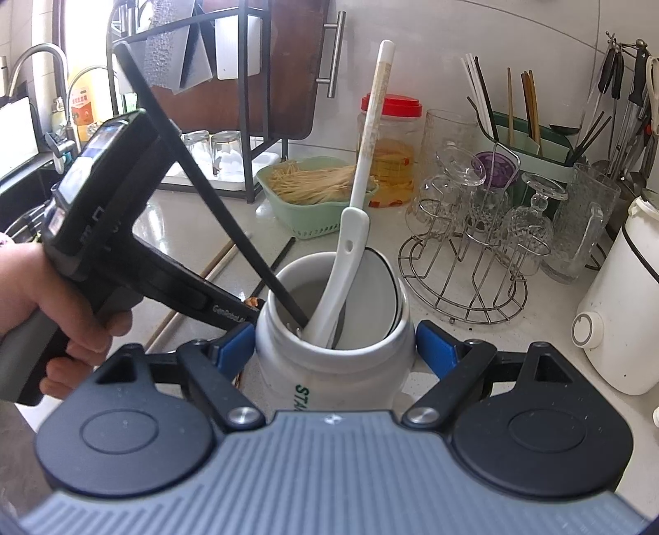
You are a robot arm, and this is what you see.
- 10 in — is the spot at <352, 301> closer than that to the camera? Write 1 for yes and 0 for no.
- 1
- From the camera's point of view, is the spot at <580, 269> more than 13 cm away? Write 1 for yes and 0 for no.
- 1
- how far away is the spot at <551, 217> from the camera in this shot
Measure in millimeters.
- 314 mm
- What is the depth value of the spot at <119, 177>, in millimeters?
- 110 mm
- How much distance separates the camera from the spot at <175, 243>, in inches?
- 14.6 in
